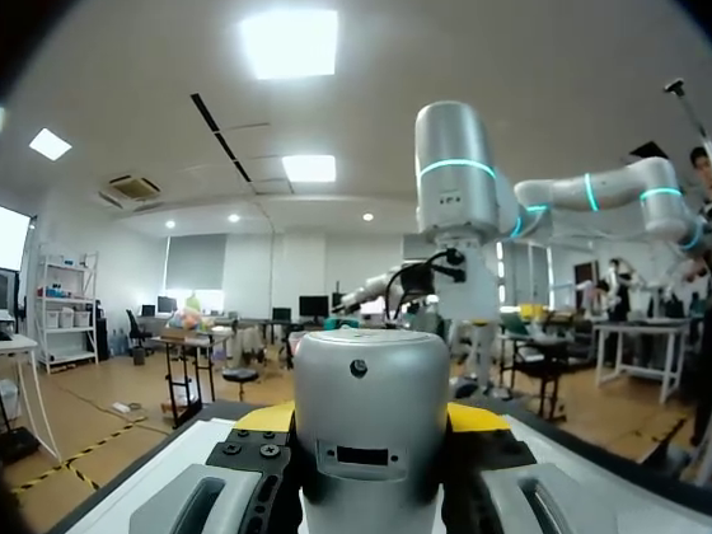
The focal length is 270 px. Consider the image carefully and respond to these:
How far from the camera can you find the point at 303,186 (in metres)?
3.620

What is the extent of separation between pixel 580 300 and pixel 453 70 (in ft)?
15.141

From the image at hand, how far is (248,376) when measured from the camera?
198.8cm

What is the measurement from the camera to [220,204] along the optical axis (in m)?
3.670

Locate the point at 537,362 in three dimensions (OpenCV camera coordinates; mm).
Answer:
(1665, 860, 1959)

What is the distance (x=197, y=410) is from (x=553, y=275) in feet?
18.269

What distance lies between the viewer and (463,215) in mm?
262

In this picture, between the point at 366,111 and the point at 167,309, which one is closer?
the point at 366,111

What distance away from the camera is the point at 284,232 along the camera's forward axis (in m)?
4.657

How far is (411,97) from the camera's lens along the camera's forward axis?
74.76 inches

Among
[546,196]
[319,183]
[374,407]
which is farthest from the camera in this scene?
[319,183]

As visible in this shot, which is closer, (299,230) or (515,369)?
(515,369)

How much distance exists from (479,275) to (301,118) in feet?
8.073

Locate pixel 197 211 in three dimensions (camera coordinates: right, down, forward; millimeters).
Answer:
(-2600, -951, 3821)

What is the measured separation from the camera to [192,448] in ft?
0.911

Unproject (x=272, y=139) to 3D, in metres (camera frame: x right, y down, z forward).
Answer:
(-0.868, -1.324, 2.467)

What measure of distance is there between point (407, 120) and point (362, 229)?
8.780ft

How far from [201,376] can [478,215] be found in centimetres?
344.0

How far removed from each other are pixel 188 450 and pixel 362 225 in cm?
458.1

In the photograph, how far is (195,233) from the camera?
4564mm

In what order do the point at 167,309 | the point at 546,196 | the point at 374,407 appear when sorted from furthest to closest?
the point at 167,309 → the point at 546,196 → the point at 374,407

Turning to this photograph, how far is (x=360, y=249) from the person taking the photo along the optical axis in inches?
185.18
